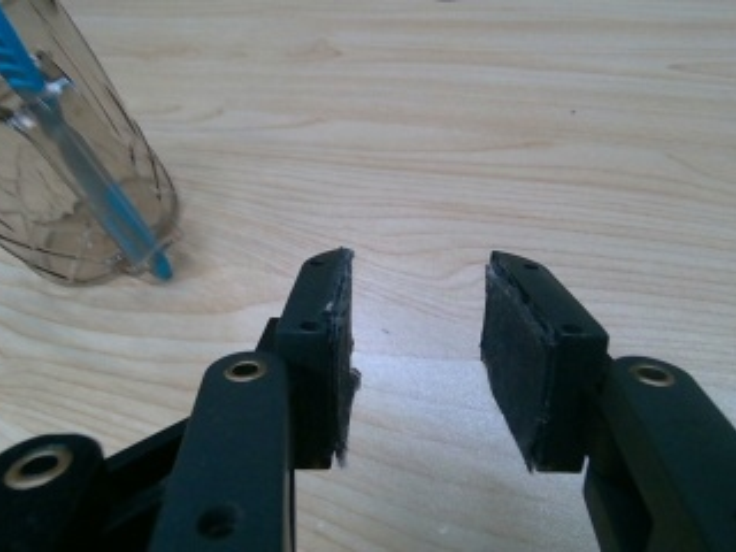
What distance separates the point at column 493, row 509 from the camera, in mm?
Roughly 130 millimeters.
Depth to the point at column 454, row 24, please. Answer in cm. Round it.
The depth is 29 centimeters.
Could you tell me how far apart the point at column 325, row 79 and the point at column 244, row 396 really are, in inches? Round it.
~10 inches
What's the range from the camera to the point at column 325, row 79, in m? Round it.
0.28 meters from the camera.
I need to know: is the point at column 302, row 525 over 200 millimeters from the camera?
nope
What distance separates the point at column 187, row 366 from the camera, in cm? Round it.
18 centimeters from the camera.
